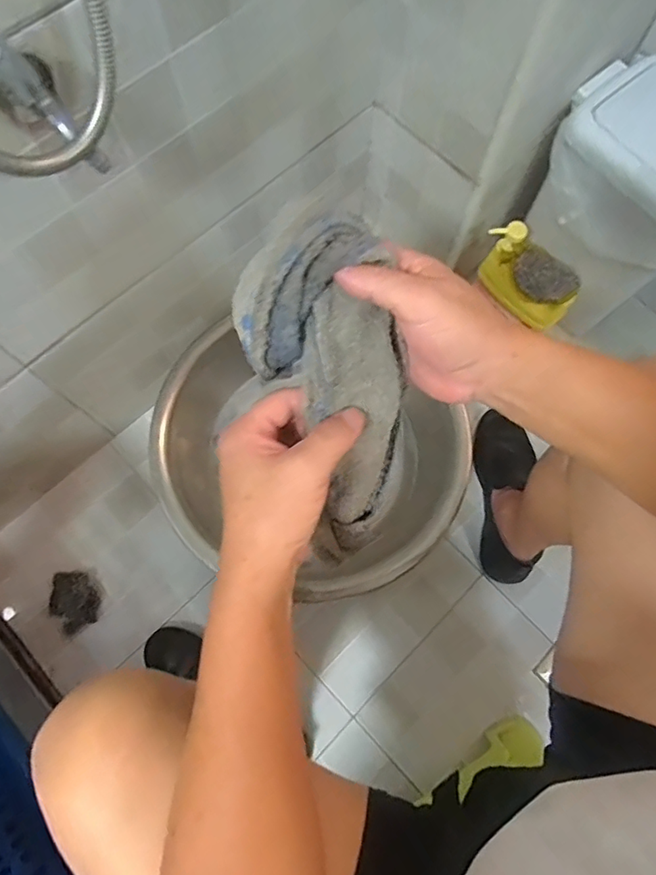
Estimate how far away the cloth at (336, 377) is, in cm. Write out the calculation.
Opposite edges: (345, 214), (319, 558)
Actual span ~ 25.7 cm
Apparent span = sqrt((345 - 319)**2 + (558 - 214)**2) = 345 px
Focal length ~ 520 px
Distance from the camera = focal length * actual span / apparent span = 520 * 25.7 / 345 = 38.7 cm
